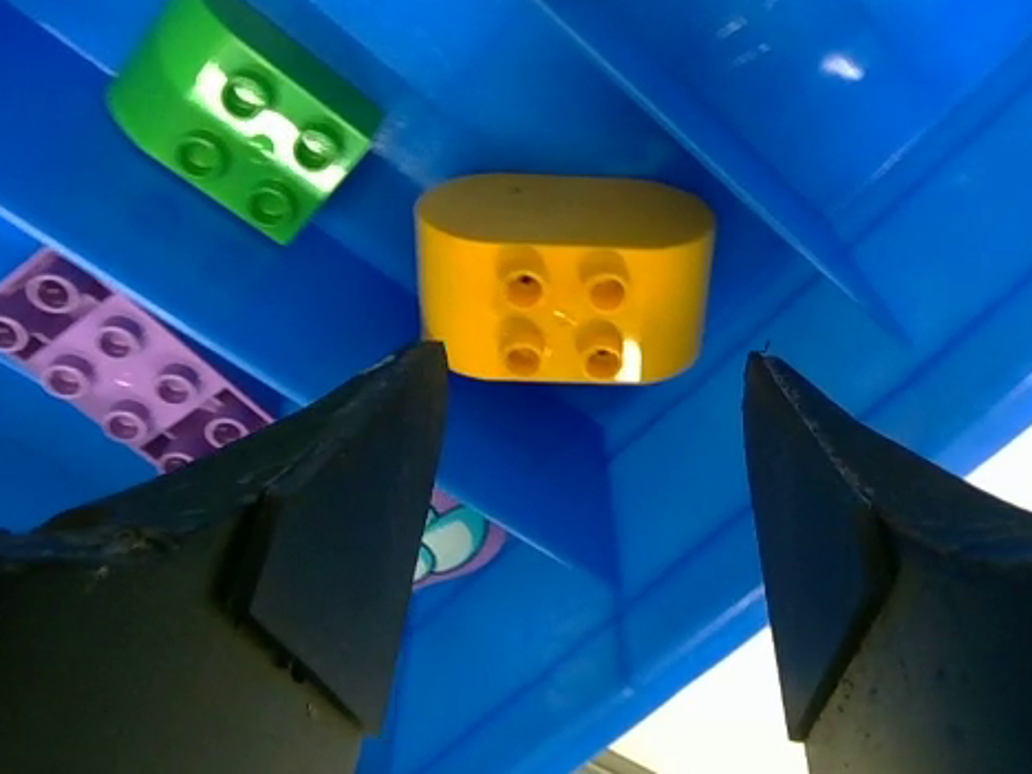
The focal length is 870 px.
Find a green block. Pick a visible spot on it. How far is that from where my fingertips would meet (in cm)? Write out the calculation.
Where the fingertips would meet: at (588, 367), depth ≈ 14.9 cm
Green block: at (223, 98), depth ≈ 16.5 cm
Forward = object depth - fingertip depth = 16.5 - 14.9 = 1.6 cm
Right of the fingertips ≈ -7.1 cm
Down from the fingertips ≈ -5.0 cm
Total distance = √(forward² + right² + down²) = √(1.6² + (-7.1)² + (-5.0)²) = 8.8 cm
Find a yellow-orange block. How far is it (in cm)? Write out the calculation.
Position in the image: (552, 278)
Edge pixels: (419, 273), (706, 285)
Size in pixels = √((706 - 419)² + (285 - 273)²) = 287 px
Actual size ≈ 5.8 cm
Depth = focal length · actual size / size in pixels = 870 · 5.8 / 287 = 17.6 cm
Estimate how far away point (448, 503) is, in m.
0.200
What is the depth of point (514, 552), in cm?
22.2
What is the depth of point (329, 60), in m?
0.184
